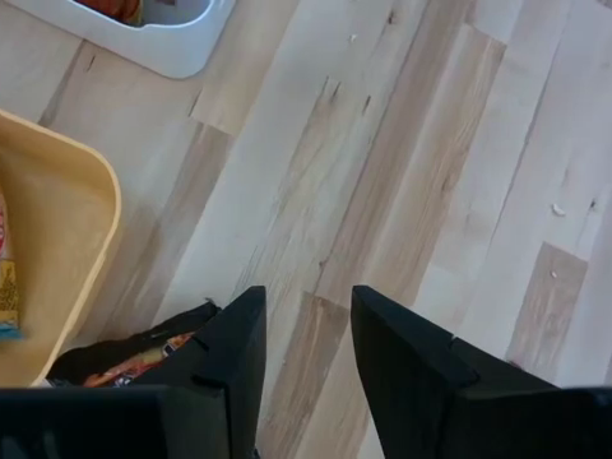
Along the camera's viewing axis, pixel (277, 217) is 12 inches out.
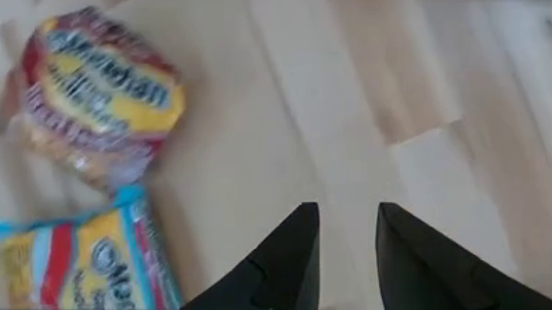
Along the camera's viewing axis, pixel (260, 179) is 11 inches out.
